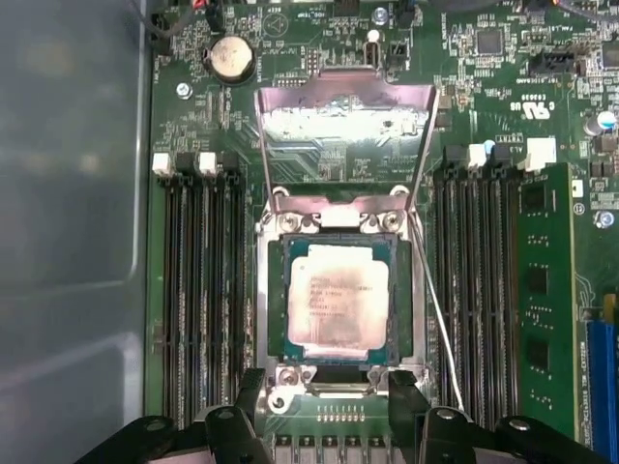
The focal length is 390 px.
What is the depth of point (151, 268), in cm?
17.7
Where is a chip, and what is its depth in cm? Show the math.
Pixel: (488, 38)
Endpoints: (477, 42), (502, 42)
Size in the image = 502 - 477 = 25 px
Real size ~ 1.2 cm
Distance from the camera = focal length * real size / size in the image = 390 * 1.2 / 25 = 18.7 cm
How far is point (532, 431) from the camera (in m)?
0.10
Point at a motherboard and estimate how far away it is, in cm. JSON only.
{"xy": [383, 195], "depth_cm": 17.6}
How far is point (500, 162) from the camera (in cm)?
16.2
